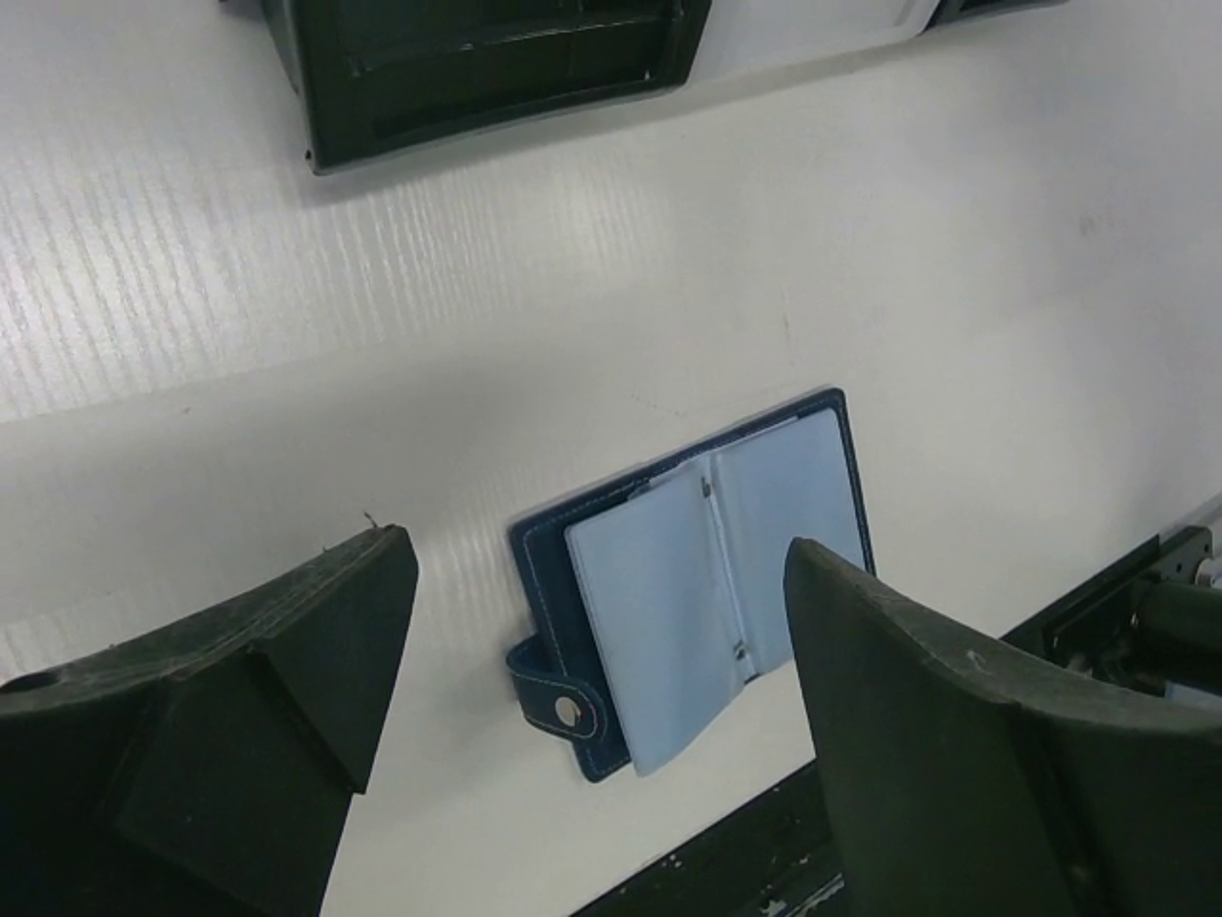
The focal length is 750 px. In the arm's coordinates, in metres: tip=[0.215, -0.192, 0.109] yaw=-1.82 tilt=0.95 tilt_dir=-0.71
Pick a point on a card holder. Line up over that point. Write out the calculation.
Card holder: at (652, 572)
Where the gripper would land: (440, 496)
Offset right in the picture ≈ 0.070 m
Offset up in the picture ≈ -0.030 m
Picture right, in the arm's axes = (cos(yaw), sin(yaw)) = (cos(-1.82), sin(-1.82)) = (-0.247, -0.969)
Picture up, in the arm's axes = (-sin(yaw), cos(yaw)) = (0.969, -0.247)
Move = offset right × picture right + offset up × picture up = 0.070 × (-0.247, -0.969) + (-0.030) × (0.969, -0.247) = (-0.046, -0.060) m
New position = tip + move = (0.215, -0.192) + (-0.046, -0.060) = (0.169, -0.252) m
Distance to move = √((-0.046)² + (-0.060)²) = 0.076 m
Lined up to begin with (within 0.02 m)? 0.076 ≥ 0.02, so no
